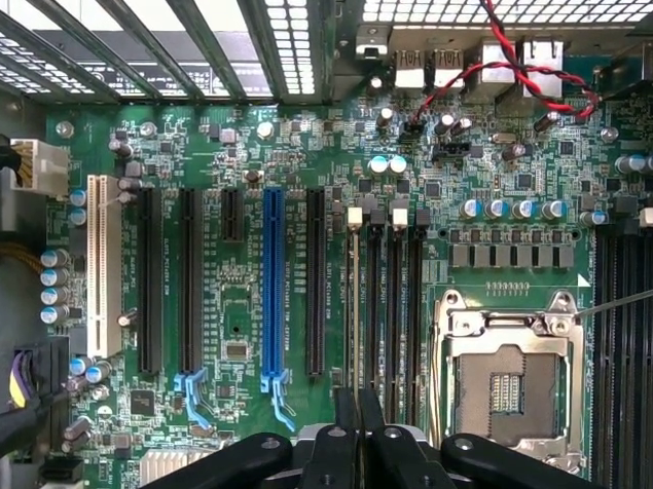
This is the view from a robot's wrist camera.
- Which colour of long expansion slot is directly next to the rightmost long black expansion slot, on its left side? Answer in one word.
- Blue
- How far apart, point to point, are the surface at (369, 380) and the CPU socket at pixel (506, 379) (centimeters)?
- 6.8 cm
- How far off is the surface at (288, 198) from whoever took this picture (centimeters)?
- 20.3 cm
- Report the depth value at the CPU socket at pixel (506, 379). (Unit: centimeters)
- 20.0 cm
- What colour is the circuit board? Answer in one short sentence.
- The circuit board is green.
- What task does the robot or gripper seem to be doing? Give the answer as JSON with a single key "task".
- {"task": "working on a computer motherboard, possibly installing or removing a component"}
